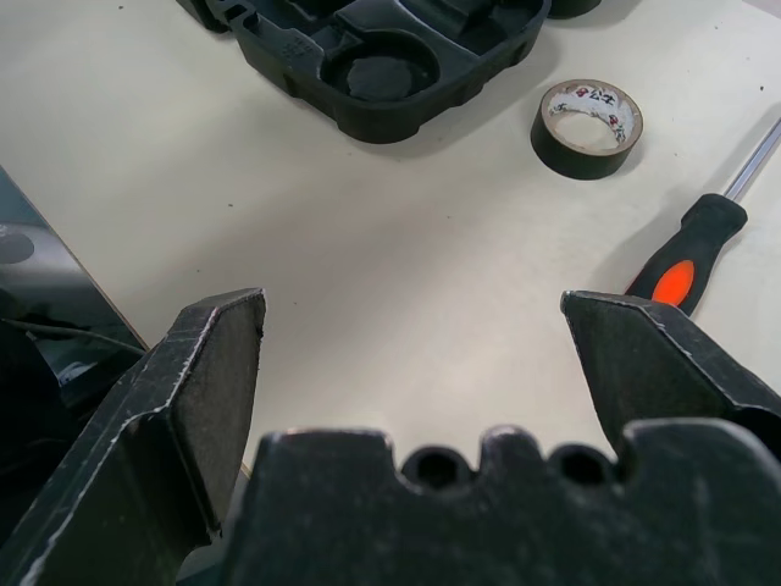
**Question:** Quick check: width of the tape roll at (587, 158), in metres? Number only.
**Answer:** 0.048

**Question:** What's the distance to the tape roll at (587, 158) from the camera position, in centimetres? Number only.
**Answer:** 22.5

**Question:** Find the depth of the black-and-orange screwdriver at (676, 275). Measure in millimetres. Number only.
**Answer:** 204

